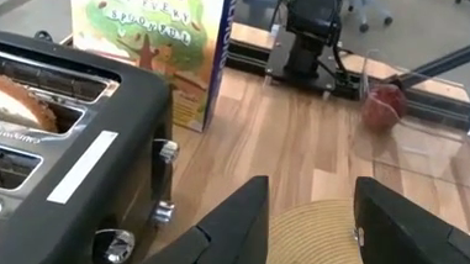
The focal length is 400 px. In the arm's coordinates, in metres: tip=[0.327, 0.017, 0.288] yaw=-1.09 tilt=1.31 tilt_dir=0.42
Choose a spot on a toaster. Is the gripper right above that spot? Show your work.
Toaster: pixel (8, 147)
Going straight down, the gripper lands: below the picture
Offset right in the picture ~ -0.181 m
Offset up in the picture ~ 0.143 m
Picture right, in the arm's axes = (cos(yaw), sin(yaw)) = (cos(-1.09), sin(-1.09)) = (0.462, -0.887)
Picture up, in the arm's axes = (-sin(yaw), cos(yaw)) = (0.887, 0.462)
Move = offset right * picture right + offset up * picture up = -0.181 * (0.462, -0.887) + 0.143 * (0.887, 0.462) = (0.043, 0.227) m
New position = tip + move = (0.327, 0.017) + (0.043, 0.227) = (0.370, 0.244) m
Distance to move = sqrt(0.043**2 + 0.227**2) = 0.231 m
Lined up (within 0.02 m)? 0.231 >= 0.02, so no
